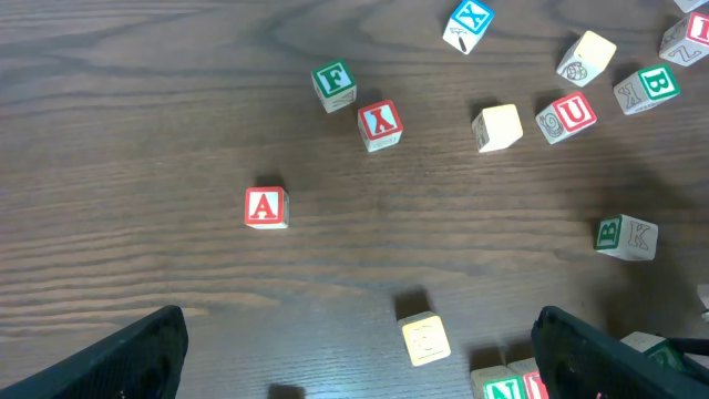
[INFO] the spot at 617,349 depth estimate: 7 centimeters
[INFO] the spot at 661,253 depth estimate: 31 centimeters
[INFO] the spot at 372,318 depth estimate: 30 centimeters
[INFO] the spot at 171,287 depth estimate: 30 centimeters
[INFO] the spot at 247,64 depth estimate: 34 centimeters
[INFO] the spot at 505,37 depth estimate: 35 centimeters
